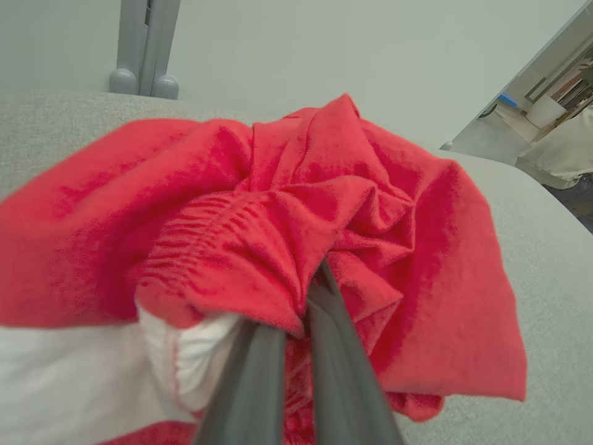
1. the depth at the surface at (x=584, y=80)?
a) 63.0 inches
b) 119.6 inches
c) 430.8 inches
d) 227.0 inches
b
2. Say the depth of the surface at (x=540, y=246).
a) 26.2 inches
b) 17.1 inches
b
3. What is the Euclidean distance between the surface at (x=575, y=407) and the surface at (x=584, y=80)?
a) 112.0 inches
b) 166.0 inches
b
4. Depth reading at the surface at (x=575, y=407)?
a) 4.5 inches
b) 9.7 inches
b
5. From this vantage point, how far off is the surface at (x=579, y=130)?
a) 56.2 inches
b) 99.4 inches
a
